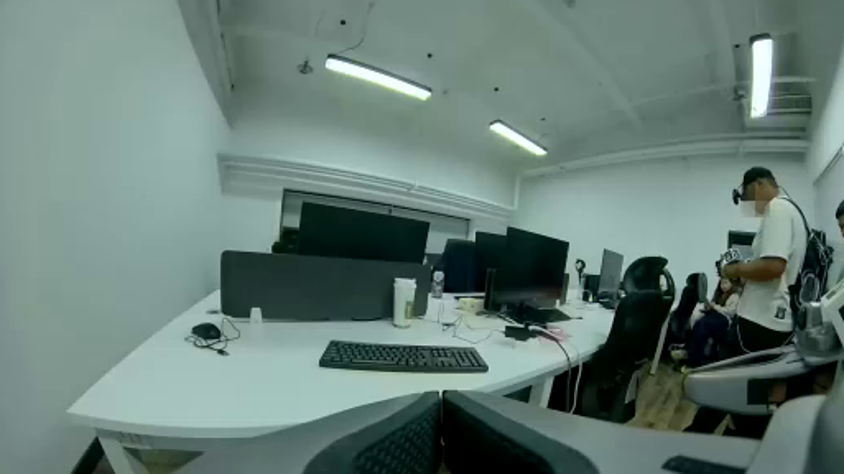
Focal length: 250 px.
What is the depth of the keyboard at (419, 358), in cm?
69.7
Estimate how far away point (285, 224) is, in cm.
340.4
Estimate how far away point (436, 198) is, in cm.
431.0
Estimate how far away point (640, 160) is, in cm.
313.8
